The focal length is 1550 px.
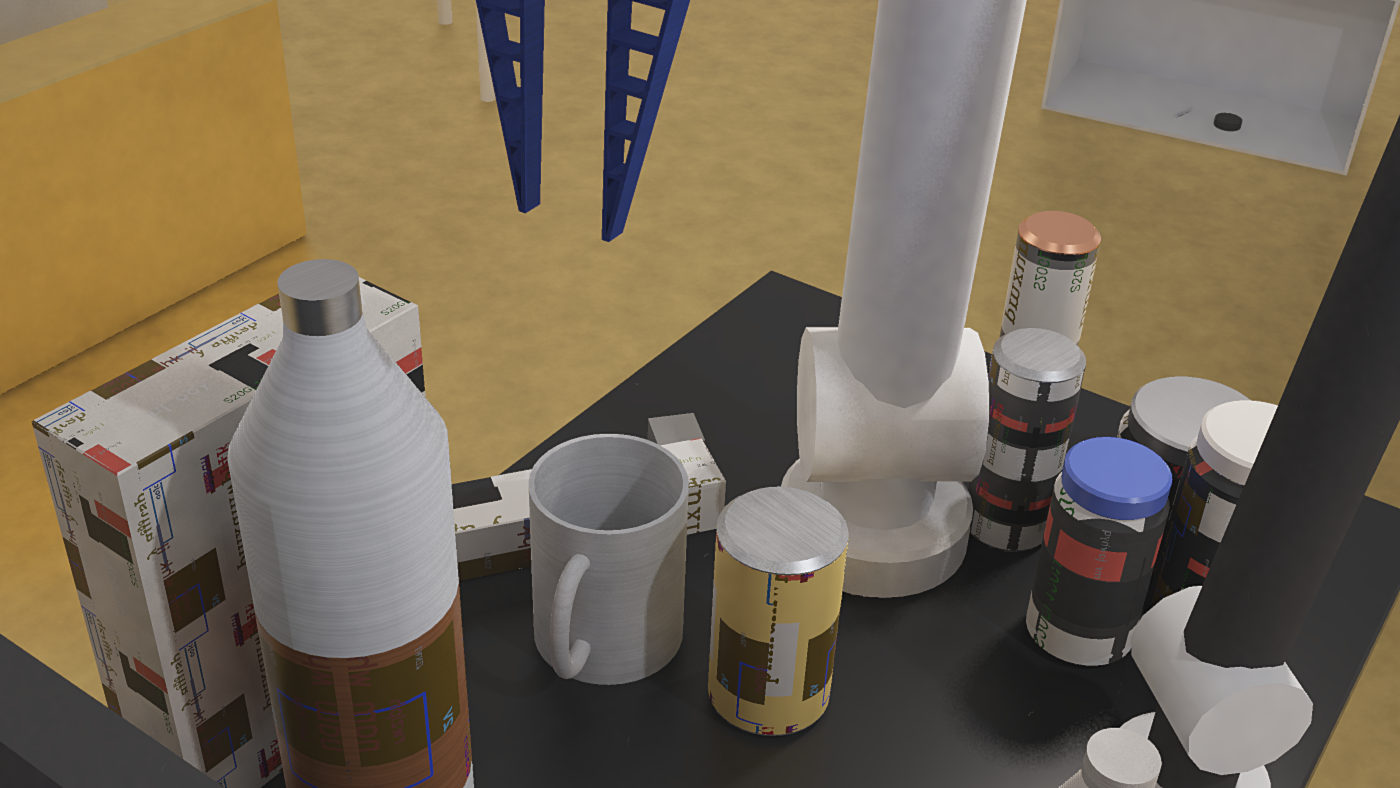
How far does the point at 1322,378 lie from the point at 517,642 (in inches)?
17.89

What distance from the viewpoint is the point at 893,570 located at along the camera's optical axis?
890 millimetres

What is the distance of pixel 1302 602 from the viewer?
67.5 centimetres

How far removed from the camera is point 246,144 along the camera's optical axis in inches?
88.66

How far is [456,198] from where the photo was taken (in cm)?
254.2

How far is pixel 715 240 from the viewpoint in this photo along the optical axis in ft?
8.068

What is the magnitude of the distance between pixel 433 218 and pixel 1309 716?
196.2 cm

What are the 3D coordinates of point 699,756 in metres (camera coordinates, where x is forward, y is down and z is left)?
(0.804, 0.189, 0.000)

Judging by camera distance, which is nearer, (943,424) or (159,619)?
(159,619)

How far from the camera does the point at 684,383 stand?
1.079 metres

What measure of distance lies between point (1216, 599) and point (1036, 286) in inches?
13.87

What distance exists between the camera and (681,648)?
86.8cm

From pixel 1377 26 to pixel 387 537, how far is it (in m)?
2.682

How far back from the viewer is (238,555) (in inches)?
27.52

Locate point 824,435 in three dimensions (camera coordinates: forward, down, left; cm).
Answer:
(85.1, 2.3, -6.9)

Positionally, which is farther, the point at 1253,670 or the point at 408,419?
the point at 1253,670

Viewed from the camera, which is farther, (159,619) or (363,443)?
(159,619)
